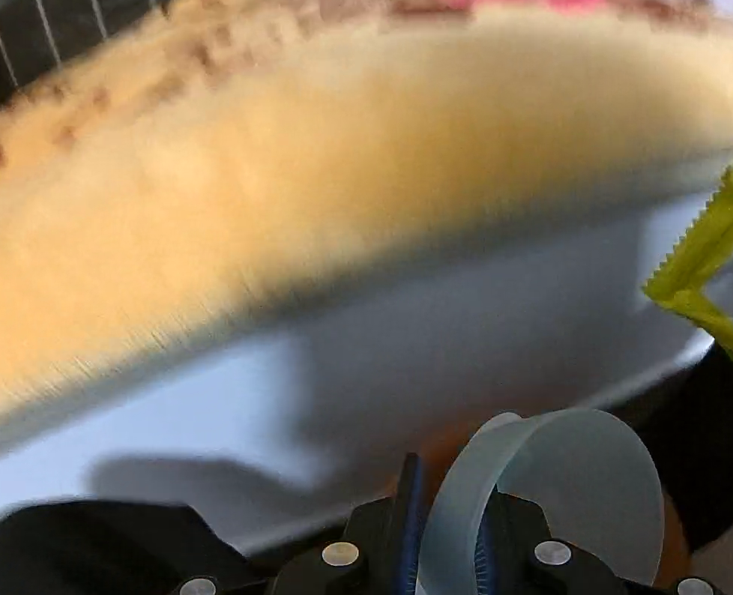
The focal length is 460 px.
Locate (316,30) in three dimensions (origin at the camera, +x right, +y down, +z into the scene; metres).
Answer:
(-0.055, -0.244, 0.371)

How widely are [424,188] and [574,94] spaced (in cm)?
8.6

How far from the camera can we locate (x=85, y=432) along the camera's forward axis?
248 millimetres

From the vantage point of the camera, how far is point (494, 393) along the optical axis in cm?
38.2

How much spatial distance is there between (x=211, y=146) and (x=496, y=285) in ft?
0.60

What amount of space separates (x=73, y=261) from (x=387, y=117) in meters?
0.14

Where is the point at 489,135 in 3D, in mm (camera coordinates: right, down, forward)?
(47, -67, 174)

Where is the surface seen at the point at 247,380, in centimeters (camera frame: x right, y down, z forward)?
(-7.2, 4.8, 26.8)

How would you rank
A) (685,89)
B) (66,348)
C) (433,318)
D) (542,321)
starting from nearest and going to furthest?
(66,348), (685,89), (433,318), (542,321)

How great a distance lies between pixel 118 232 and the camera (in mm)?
166

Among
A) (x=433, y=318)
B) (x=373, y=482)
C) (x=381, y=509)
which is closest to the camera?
(x=381, y=509)

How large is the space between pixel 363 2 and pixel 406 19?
87mm

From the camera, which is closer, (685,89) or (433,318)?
(685,89)

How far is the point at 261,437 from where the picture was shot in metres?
0.32

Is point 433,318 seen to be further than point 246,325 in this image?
Yes

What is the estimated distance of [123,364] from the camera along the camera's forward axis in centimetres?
16.9

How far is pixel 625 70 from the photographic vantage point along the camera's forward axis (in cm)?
19.6

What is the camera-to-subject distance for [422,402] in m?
0.35

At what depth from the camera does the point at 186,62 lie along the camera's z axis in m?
0.36

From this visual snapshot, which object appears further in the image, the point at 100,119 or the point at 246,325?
the point at 100,119

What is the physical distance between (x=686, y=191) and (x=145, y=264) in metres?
0.29

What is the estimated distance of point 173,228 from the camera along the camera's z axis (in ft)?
0.54

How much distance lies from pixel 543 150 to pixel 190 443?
0.28m
